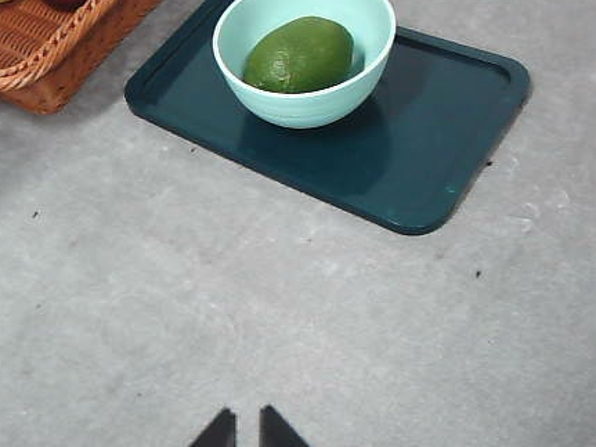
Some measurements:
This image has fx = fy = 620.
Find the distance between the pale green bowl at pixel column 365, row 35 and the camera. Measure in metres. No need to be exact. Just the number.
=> 0.43
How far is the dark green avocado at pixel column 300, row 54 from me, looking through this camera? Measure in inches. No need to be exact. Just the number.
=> 16
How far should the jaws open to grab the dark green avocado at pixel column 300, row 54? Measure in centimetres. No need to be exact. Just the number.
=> 7
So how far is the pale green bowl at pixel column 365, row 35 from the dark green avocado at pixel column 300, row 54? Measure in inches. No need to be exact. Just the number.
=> 2
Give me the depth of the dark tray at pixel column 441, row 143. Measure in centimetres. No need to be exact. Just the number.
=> 42
